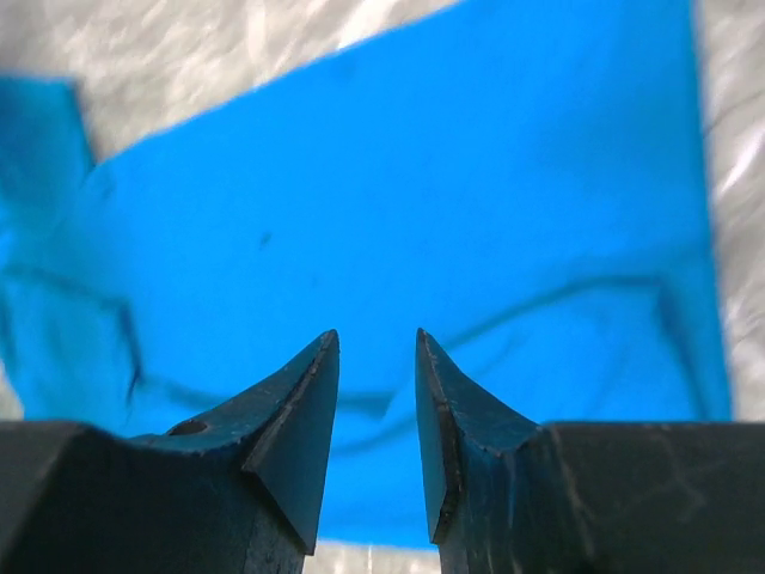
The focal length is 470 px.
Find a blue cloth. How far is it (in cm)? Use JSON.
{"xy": [479, 176], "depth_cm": 24.3}
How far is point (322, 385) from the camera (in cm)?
12.2
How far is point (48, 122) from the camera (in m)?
0.37
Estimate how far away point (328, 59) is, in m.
0.26
